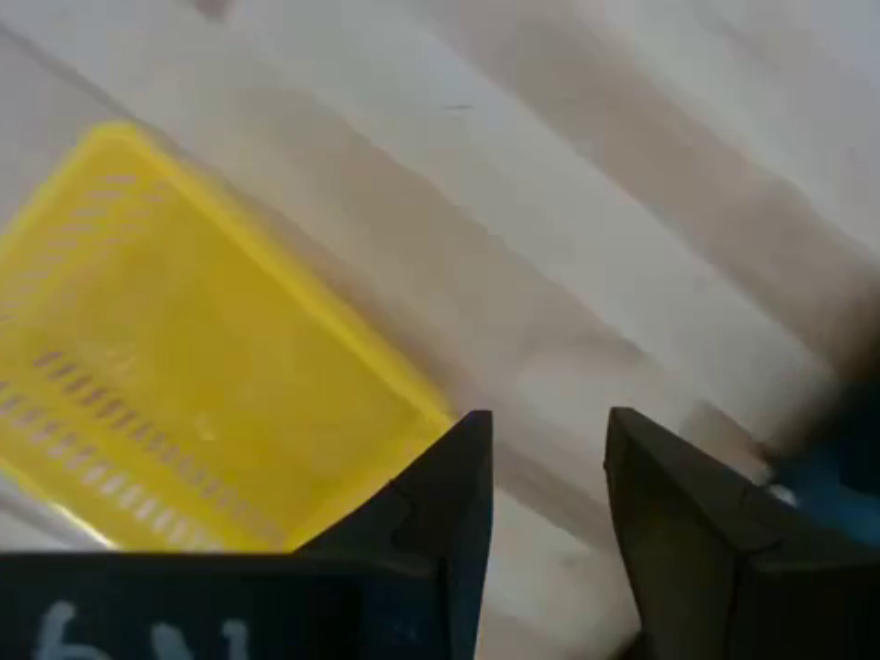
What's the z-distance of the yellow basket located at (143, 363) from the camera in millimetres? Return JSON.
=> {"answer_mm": 236}
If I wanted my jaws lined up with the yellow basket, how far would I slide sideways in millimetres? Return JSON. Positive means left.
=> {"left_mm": 154}
